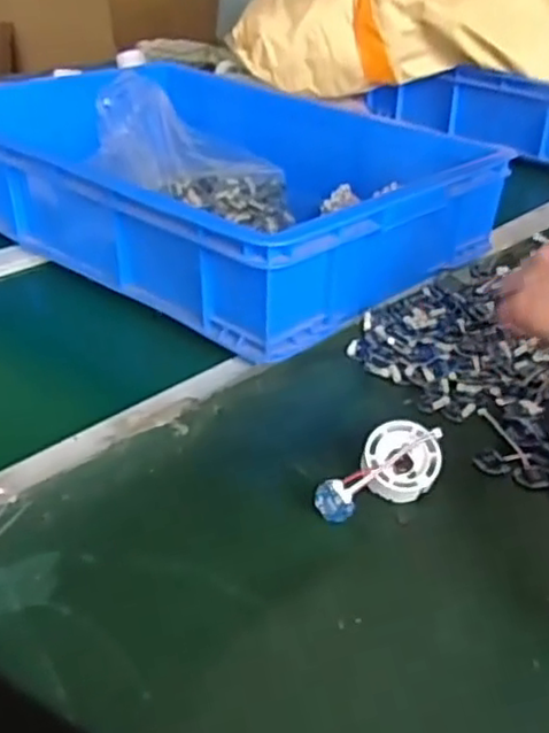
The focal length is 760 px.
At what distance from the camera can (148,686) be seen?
40.3 centimetres

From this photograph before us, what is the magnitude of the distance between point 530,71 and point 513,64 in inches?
1.03

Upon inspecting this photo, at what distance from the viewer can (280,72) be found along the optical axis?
49.65 inches

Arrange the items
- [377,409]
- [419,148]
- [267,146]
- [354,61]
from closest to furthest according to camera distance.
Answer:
1. [377,409]
2. [419,148]
3. [267,146]
4. [354,61]

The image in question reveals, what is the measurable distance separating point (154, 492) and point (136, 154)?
20.20 inches

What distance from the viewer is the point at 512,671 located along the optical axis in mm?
425

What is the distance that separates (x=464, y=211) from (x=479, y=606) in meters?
0.516

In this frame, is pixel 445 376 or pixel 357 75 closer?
pixel 445 376

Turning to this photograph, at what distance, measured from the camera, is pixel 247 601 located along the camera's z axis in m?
0.458

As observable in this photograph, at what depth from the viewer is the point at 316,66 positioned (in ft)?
4.147

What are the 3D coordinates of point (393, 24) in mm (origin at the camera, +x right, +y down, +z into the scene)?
(181, -513, 1200)

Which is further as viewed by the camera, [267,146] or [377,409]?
[267,146]

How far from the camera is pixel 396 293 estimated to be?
2.615 ft

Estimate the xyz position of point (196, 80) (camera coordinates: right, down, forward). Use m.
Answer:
(-0.111, -0.411, 1.159)

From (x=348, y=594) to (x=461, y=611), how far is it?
2.76 inches

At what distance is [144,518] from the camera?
0.511 metres

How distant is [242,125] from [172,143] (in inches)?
8.64

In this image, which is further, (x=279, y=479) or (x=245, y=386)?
(x=245, y=386)

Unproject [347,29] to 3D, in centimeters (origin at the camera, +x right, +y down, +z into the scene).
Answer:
(11.4, -51.9, 123.1)

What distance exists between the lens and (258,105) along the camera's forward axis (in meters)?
1.123

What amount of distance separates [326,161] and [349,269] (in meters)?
0.398

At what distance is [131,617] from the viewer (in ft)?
1.453

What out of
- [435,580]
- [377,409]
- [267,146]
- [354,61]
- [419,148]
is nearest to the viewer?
[435,580]
